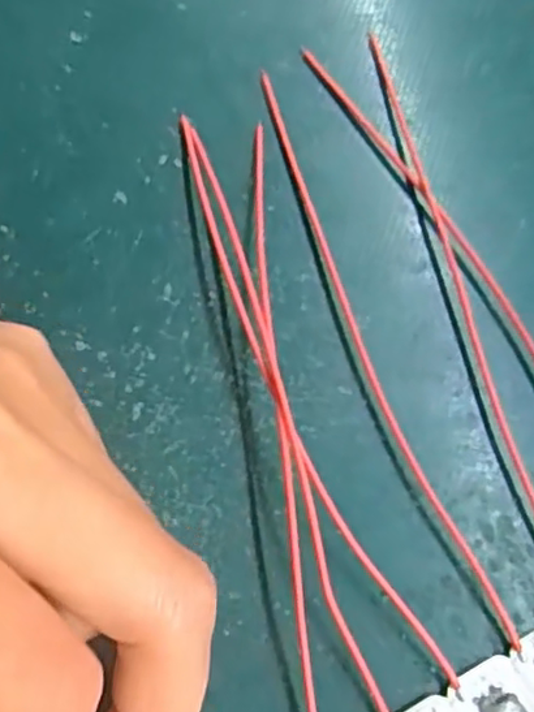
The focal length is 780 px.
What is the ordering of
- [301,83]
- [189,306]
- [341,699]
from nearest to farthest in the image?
[341,699], [189,306], [301,83]

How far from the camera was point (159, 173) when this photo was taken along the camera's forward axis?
7.27 inches

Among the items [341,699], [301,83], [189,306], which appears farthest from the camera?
[301,83]

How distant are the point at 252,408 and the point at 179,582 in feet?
0.18

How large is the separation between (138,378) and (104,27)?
0.09 meters

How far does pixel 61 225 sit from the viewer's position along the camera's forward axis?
179mm

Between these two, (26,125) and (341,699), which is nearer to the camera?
(341,699)

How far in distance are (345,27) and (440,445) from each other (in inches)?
4.22

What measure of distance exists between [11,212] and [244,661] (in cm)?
11.2

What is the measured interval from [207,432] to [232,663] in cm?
4.7

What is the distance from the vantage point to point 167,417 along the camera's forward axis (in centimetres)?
16.5

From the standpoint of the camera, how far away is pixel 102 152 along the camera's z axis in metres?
0.19

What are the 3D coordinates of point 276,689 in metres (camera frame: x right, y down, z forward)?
(0.002, 0.065, 0.149)

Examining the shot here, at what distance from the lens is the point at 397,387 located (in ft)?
0.57

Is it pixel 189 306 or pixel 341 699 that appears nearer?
pixel 341 699

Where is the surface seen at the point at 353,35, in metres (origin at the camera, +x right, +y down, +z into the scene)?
(0.021, -0.079, 0.200)

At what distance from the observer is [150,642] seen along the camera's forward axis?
11.7 centimetres

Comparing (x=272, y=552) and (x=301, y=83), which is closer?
(x=272, y=552)

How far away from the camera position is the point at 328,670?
5.93 inches

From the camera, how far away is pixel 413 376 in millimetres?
174

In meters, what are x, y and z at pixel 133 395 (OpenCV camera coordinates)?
(-0.029, 0.008, 0.166)

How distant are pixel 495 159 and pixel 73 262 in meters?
0.10

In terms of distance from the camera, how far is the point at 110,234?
17.8 cm
